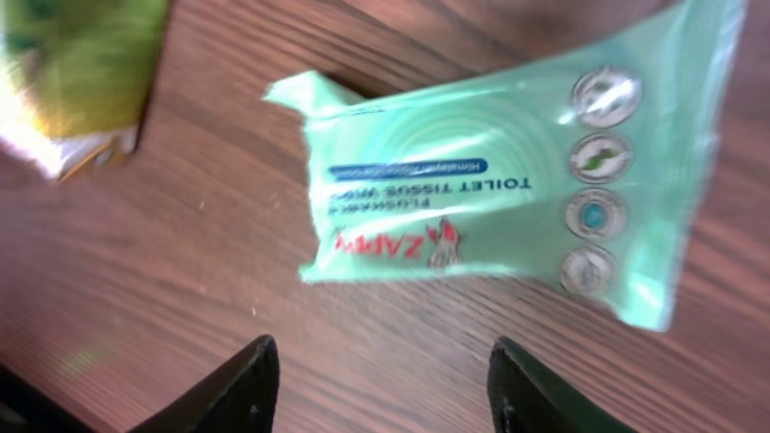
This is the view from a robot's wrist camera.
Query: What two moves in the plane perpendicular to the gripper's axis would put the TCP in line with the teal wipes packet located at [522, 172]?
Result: Right: 4.5 cm and up: 3.1 cm
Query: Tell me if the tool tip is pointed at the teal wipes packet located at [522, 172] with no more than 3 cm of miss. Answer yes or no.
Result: No
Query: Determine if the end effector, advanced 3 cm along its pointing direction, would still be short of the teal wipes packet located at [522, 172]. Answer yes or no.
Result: Yes
